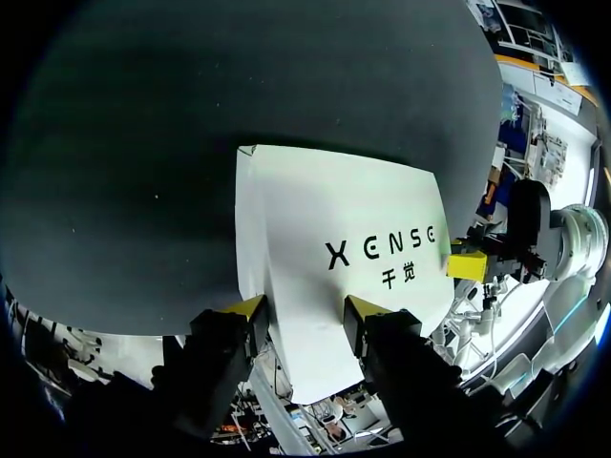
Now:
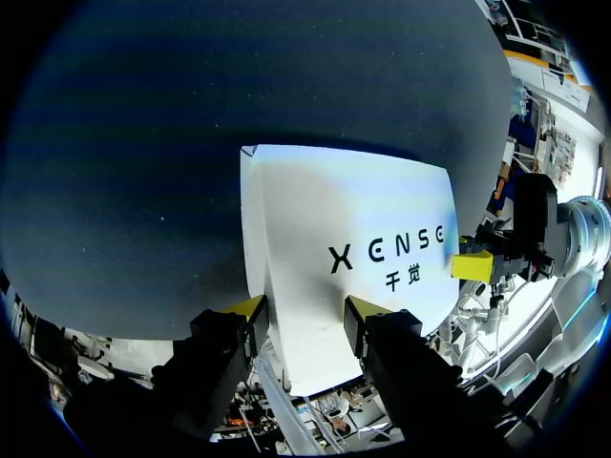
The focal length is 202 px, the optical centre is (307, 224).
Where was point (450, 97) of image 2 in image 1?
[439, 103]
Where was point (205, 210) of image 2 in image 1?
[199, 209]
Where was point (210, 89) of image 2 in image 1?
[208, 90]
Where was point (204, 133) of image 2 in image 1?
[201, 133]
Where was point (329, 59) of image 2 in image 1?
[323, 65]
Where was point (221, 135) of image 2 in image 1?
[217, 135]
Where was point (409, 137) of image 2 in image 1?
[398, 142]
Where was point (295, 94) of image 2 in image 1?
[289, 98]
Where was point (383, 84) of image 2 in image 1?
[373, 90]
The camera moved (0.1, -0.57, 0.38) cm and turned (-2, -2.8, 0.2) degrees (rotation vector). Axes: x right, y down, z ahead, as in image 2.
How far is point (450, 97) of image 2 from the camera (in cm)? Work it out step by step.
Match in image 1: (439, 103)
Lens distortion: too large to triangulate
Estimated depth ≈ 17.6 cm
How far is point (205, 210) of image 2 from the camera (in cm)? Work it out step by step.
Match in image 1: (199, 209)
Lens distortion: too large to triangulate
Estimated depth ≈ 14.0 cm
